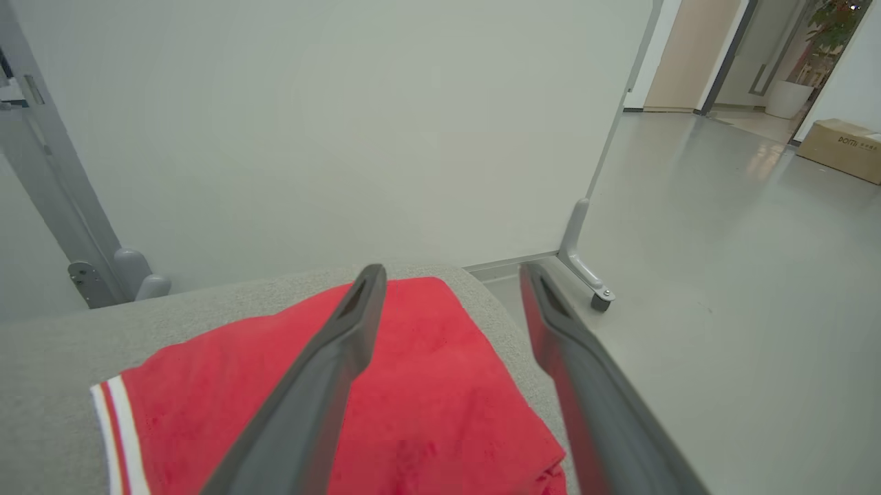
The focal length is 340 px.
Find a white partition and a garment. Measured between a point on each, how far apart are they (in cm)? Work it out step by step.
White partition: pixel (344, 124), depth ~ 51.7 cm
Garment: pixel (426, 386), depth ~ 20.1 cm
Gap across the image ~ 30.2 cm
Depth gap = 51.7 - 20.1 = 31.6 cm
Straight-line distance = sqrt(gap across the image**2 + depth gap**2) = sqrt(30.2**2 + 31.6**2) = 43.7 cm
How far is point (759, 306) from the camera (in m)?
0.929
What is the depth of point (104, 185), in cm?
43.7
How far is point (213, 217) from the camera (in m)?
0.517
